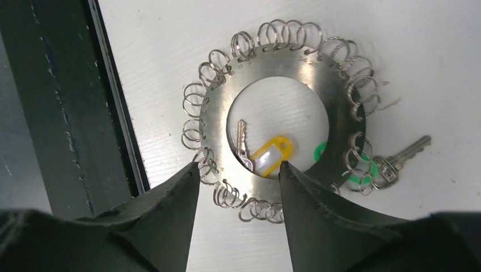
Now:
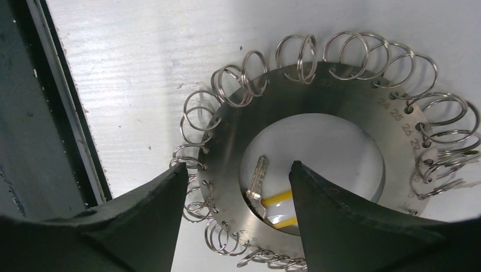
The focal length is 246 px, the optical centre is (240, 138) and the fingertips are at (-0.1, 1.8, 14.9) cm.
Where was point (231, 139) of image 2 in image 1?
[217, 111]
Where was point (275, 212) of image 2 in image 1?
[260, 163]
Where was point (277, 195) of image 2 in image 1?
[258, 149]
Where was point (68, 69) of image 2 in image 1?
[122, 91]
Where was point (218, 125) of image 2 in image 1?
[207, 102]
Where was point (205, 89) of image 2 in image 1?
[195, 81]
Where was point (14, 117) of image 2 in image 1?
[93, 137]
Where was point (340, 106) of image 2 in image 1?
[276, 69]
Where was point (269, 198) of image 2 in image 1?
[253, 153]
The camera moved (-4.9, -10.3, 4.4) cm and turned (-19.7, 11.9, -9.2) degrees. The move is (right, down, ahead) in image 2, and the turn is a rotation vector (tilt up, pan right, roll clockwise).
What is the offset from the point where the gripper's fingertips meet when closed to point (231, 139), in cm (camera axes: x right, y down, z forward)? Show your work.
In image 1: (217, 111)
Lens distortion: small
Corrected for the turn = (217, 111) rotated by (19.7, -11.9, 9.2) degrees = (171, 6)
Disparity in y = 6 - 139 = -133 px
Pixels from centre = 6 - 138 = -132 px
Depth = (focal length · move down - pixels from centre · move ahead) / disparity = (246 · (-10.3) - (-132) · 4.4) / (-133) = (-2533.8 - (-580.8)) / (-133) = -1953 / (-133) = 14.7 cm
Right of the camera = (x - centre x) · depth / focal length = (231 - 240) · 14.7 / 246 = -0.5 cm
Down from the camera = (y - centre y) · depth / focal length = (139 - 138) · 14.7 / 246 = 0.1 cm
From the fingertips = (right, down, depth) - fingertips = (-0.5, 0.1, 14.7) - (-0.1, 1.8, 14.9) = (-0.4, -1.7, -0.2) cm
Would the fingertips close on that exact spot? maybe
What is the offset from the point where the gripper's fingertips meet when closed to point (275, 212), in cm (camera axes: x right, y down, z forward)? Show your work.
In image 1: (260, 163)
Lens distortion: small
Corrected for the turn = (260, 163) rotated by (19.7, -11.9, 9.2) degrees = (211, 76)
Disparity in y = 76 - 212 = -136 px
Pixels from centre = 76 - 138 = -62 px
Depth = (focal length · move down - pixels from centre · move ahead) / disparity = (246 · (-10.3) - (-62) · 4.4) / (-136) = (-2533.8 - (-272.8)) / (-136) = -2261 / (-136) = 16.6 cm
Right of the camera = (x - centre x) · depth / focal length = (275 - 240) · 16.6 / 246 = 2.4 cm
Down from the camera = (y - centre y) · depth / focal length = (212 - 138) · 16.6 / 246 = 5.0 cm
From the fingertips = (right, down, depth) - fingertips = (2.4, 5.0, 16.6) - (-0.1, 1.8, 14.9) = (2.5, 3.2, 1.7) cm
Would the fingertips close on that exact spot? no
